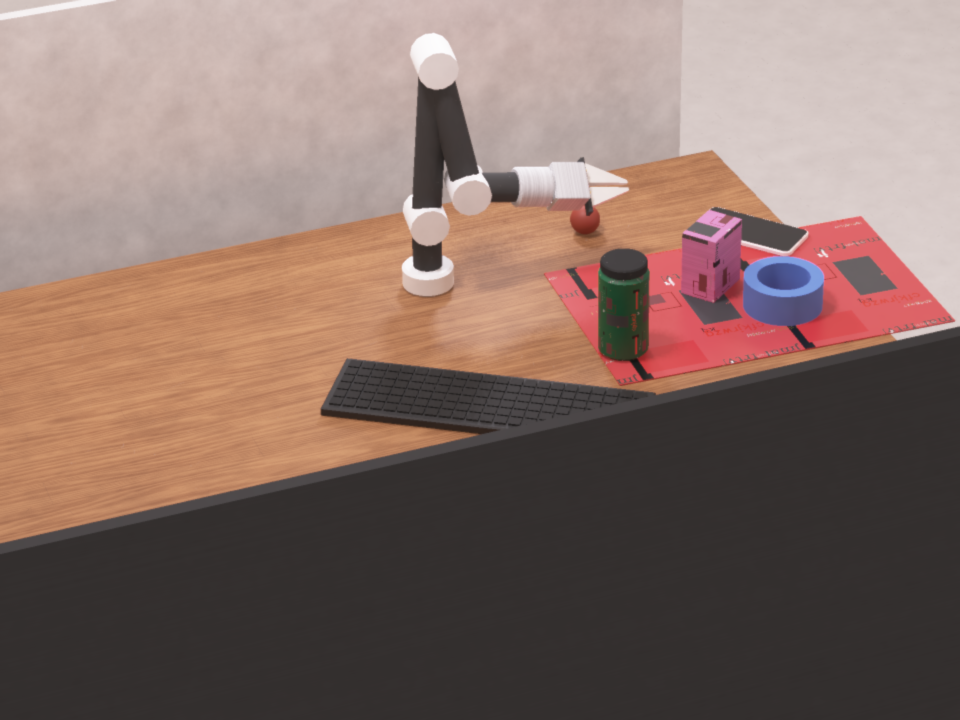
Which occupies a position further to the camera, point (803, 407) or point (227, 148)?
point (227, 148)

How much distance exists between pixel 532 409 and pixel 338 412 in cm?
26.1

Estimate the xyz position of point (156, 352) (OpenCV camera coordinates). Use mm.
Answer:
(-452, -10, 3942)

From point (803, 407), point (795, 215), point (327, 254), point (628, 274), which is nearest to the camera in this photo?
point (803, 407)

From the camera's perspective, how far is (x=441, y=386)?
382.3cm

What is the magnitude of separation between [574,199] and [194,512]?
1.046 meters

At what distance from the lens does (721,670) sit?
11.719 feet

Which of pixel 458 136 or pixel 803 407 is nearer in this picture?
pixel 803 407

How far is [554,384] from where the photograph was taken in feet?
12.537

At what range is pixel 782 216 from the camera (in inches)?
234.51

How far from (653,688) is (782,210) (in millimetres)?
2576

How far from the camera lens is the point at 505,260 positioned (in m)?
4.141

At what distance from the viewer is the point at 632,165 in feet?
14.966

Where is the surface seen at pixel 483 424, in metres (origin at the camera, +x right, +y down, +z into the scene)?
(0.005, 0.086, 3.747)

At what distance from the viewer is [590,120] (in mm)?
4489

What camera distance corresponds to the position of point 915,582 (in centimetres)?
361.8

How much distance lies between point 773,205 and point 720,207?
69.16 inches
